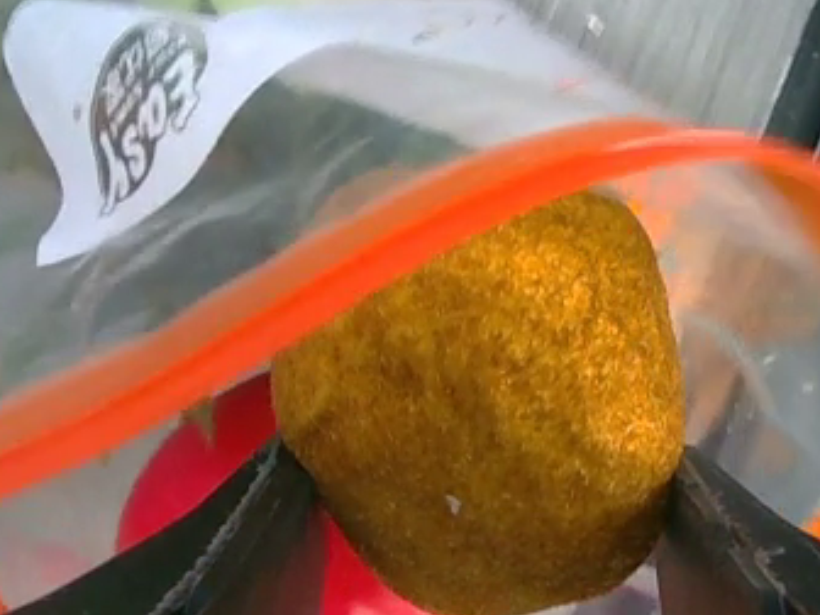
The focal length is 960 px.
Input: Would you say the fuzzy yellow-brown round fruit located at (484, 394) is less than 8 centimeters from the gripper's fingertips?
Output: yes
